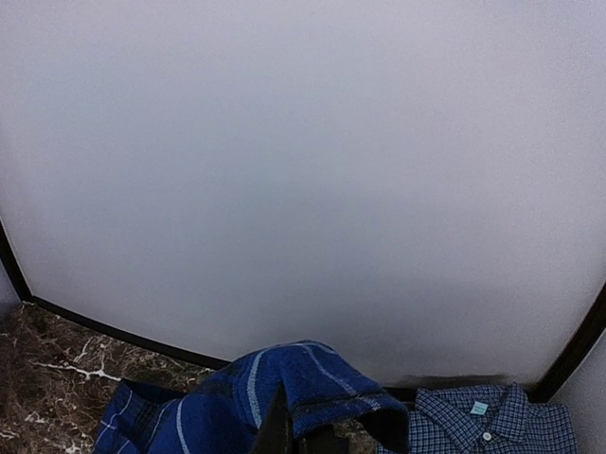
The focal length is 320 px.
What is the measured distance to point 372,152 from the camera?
0.328m

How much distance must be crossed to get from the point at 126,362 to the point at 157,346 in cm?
7.1

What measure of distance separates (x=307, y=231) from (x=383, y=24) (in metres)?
0.248

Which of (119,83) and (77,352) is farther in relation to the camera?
(77,352)

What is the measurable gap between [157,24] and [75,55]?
148 millimetres

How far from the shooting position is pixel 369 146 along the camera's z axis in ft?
1.068

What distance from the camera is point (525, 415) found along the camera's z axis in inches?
12.11

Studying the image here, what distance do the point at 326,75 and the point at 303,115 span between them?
0.049 metres

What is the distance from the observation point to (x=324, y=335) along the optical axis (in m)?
0.467

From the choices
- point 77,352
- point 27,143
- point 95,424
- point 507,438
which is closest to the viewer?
point 507,438

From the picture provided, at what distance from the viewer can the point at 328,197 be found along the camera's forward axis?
1.190ft

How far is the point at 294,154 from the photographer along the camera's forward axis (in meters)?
0.347

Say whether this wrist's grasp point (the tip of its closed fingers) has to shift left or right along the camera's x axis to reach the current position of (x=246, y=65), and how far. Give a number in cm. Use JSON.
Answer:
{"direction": "left", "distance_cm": 5.0}

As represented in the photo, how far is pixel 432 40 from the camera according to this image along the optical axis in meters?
0.259

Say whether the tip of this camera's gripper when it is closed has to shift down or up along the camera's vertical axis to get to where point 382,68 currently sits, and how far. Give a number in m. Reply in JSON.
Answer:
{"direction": "up", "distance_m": 0.208}

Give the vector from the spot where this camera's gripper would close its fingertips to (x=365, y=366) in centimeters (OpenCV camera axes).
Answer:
(11.6, 17.3, 39.1)

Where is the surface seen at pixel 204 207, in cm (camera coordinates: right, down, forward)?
(-11.4, -2.6, 40.4)

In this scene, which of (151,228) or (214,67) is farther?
(151,228)

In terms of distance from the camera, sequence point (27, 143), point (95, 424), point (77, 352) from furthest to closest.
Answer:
point (77, 352) > point (27, 143) > point (95, 424)

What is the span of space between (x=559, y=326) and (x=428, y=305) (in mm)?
245

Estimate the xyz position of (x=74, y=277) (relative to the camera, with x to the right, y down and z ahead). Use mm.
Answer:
(-448, 102, 551)

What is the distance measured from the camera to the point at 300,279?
425mm

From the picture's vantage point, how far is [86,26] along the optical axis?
310 mm

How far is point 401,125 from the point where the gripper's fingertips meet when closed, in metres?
0.287

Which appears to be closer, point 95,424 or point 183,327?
point 95,424

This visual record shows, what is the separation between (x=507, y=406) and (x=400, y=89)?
42.8 cm

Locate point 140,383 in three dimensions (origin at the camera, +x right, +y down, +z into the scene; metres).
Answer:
(-0.246, 0.250, 0.438)
